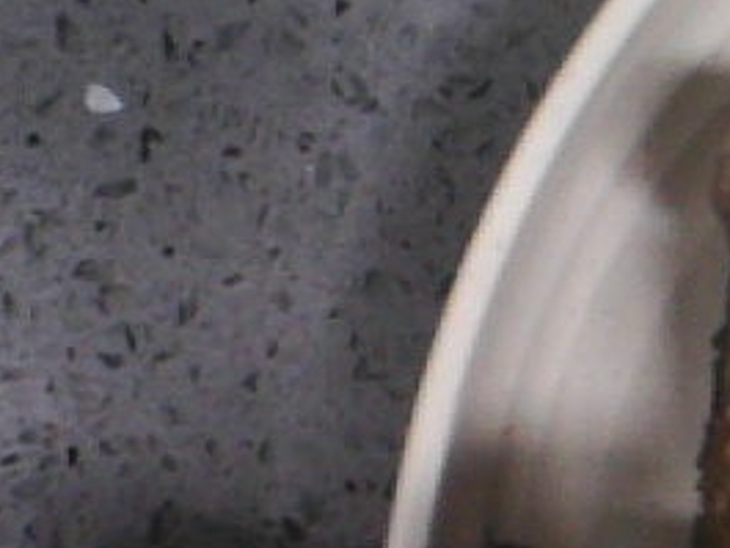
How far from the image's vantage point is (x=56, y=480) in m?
0.130

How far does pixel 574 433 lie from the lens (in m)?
0.137

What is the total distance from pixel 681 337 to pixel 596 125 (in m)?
0.029

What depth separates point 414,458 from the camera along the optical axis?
11.0 cm

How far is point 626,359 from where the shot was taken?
0.140m

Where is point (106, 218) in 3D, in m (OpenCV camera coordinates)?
(-0.026, -0.005, 0.133)

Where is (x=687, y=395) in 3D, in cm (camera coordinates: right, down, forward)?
(3.3, 1.3, 14.3)

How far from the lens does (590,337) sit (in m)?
0.138

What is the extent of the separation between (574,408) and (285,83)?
44 mm

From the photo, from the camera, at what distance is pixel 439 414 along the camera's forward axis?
11.0 cm

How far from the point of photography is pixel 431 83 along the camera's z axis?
0.142 meters

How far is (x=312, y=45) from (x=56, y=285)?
0.036 metres

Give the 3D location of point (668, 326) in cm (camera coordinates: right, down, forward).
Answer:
(3.1, 0.5, 14.2)

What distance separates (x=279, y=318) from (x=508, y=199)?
1.28 inches

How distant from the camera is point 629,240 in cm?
13.9

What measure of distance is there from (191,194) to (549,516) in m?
0.048

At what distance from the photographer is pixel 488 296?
112mm
